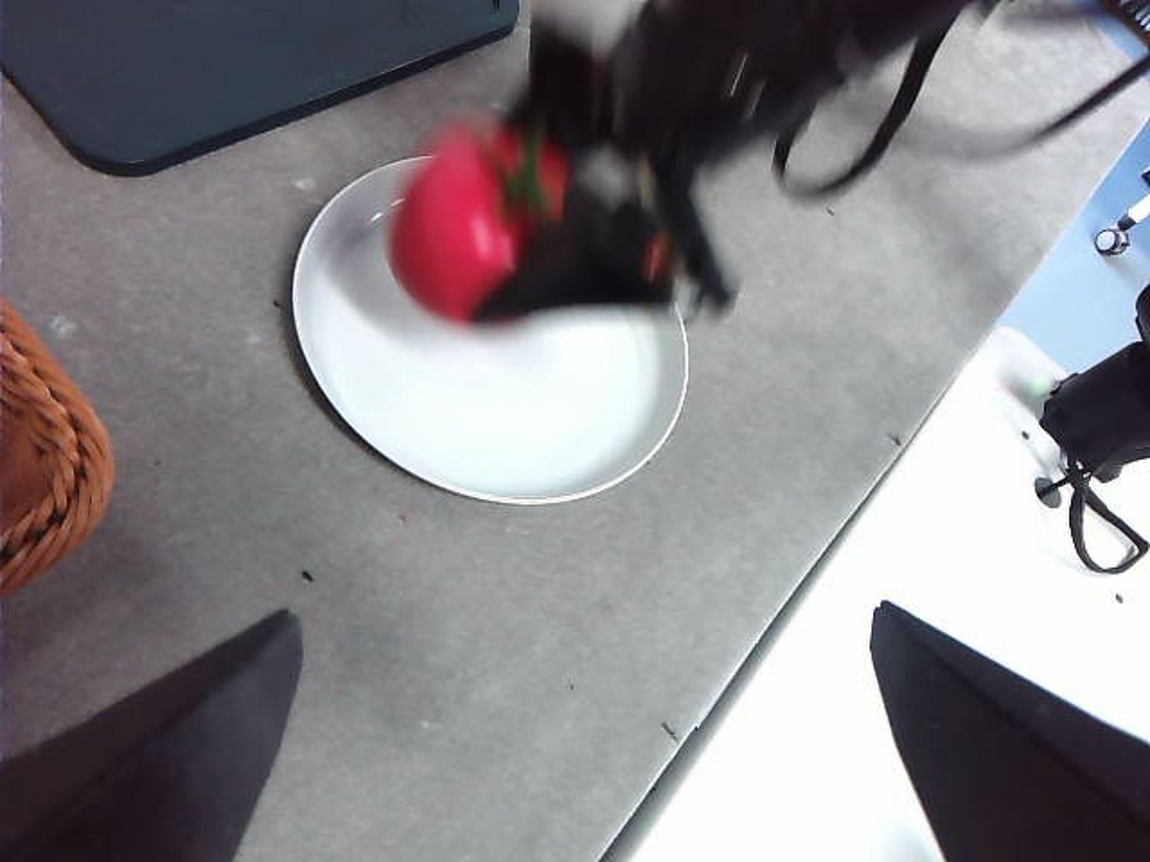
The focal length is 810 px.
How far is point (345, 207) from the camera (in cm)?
37.3
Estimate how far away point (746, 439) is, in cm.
42.2
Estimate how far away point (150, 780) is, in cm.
8.7
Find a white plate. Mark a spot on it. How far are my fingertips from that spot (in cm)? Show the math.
Where the fingertips would meet: at (595, 627), depth ≈ 12.3 cm
White plate: at (541, 408), depth ≈ 38.0 cm
Forward = object depth − fingertip depth = 38.0 − 12.3 = 25.7 cm
Right of the fingertips ≈ -2.3 cm
Down from the fingertips ≈ -4.1 cm
Distance = √(forward² + right² + down²) = √(25.7² + (-2.3)² + (-4.1)²) = 26.1 cm
